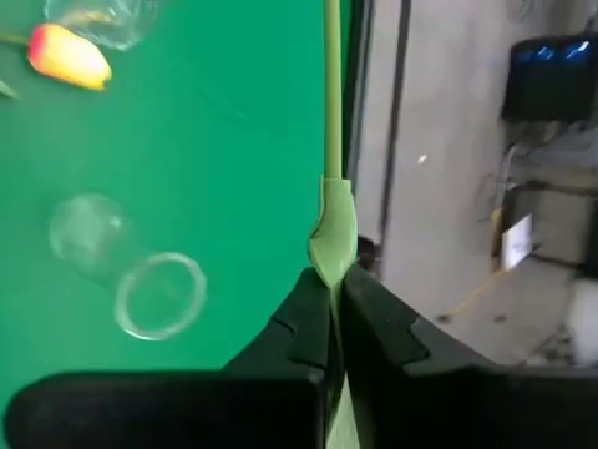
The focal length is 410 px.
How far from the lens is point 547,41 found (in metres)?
2.35

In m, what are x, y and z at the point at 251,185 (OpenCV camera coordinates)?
(-0.047, -0.038, 0.395)

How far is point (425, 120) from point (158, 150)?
1947mm

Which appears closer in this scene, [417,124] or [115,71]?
[115,71]

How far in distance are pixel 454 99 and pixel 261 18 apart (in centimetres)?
208.6

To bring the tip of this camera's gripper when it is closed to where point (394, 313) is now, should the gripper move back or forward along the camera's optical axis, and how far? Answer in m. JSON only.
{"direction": "back", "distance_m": 0.032}

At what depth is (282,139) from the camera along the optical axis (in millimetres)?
409

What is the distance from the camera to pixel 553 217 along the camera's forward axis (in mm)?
3070

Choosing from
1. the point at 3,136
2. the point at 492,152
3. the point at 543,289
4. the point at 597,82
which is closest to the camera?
the point at 3,136

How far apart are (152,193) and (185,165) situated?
37mm

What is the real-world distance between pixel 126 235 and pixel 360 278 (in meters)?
0.27

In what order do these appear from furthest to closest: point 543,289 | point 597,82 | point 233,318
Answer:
1. point 543,289
2. point 597,82
3. point 233,318

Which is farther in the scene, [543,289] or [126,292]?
[543,289]

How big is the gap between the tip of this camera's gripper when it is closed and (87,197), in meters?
0.25

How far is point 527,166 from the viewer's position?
2964 millimetres

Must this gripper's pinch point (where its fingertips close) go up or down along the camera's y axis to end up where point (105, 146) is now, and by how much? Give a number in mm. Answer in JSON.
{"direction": "up", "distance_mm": 76}

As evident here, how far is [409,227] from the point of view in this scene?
219.4 centimetres

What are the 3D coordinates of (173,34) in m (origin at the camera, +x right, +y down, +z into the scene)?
(-0.099, -0.150, 0.314)

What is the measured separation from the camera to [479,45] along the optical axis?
7.288 ft

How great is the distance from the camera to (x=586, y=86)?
89.50 inches

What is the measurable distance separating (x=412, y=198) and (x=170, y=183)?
1953mm

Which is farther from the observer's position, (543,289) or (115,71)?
(543,289)

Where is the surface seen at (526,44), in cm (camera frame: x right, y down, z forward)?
(134.9, -106.9, 241.7)

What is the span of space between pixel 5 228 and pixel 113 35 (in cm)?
15.4

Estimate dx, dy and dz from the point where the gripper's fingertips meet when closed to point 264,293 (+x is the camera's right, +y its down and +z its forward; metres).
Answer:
(-0.044, 0.057, 0.326)

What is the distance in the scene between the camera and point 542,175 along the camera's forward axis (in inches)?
116.29

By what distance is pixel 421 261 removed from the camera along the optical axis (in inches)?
93.27
